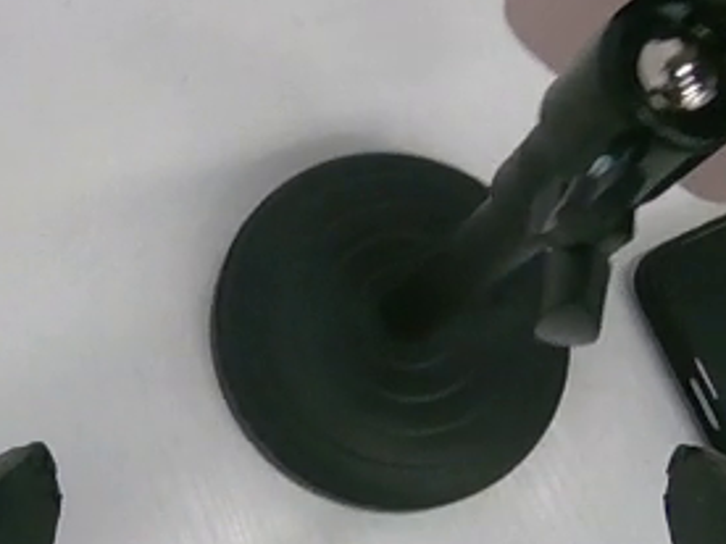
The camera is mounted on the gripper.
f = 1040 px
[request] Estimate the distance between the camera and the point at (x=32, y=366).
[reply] 29.7 centimeters
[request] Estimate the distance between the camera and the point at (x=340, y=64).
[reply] 34.8 centimeters
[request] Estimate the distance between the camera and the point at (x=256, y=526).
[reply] 29.7 centimeters
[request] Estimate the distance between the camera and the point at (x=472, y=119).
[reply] 35.2 centimeters
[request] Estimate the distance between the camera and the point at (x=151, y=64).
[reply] 33.3 centimeters
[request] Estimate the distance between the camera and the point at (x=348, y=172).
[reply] 32.5 centimeters
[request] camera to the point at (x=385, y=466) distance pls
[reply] 30.1 centimeters
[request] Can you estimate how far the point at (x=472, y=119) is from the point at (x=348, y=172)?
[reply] 5.3 centimeters
